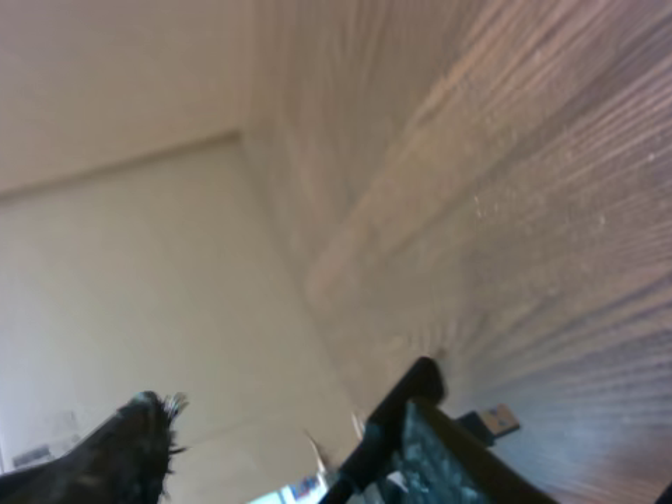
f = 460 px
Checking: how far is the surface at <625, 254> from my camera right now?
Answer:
24.2cm
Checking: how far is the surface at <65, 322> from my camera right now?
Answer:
88.1cm
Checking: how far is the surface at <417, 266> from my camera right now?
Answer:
45.3cm
